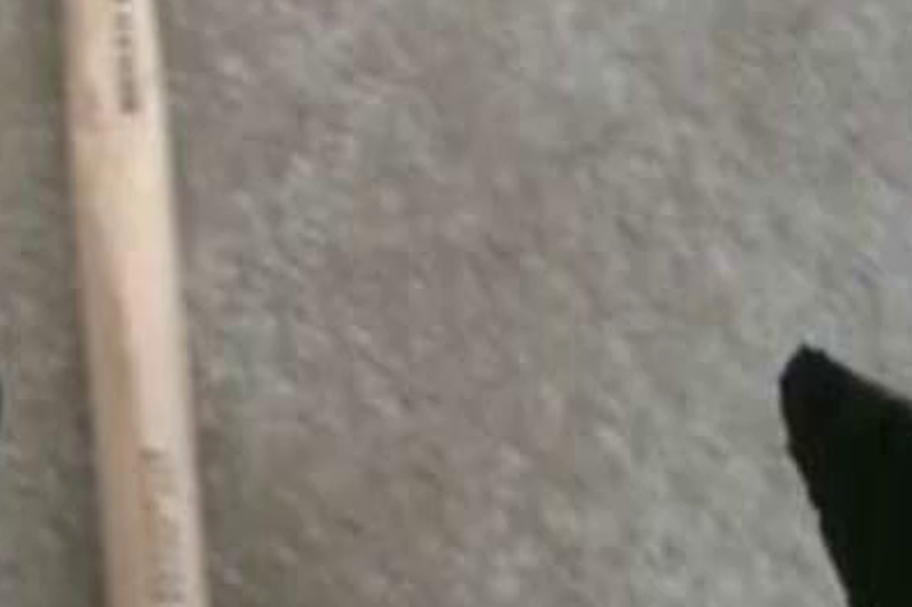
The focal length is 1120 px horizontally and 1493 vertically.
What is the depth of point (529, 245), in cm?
21.8
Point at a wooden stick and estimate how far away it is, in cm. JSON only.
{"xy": [116, 98], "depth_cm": 19.3}
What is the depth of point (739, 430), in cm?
21.8
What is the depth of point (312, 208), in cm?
20.8
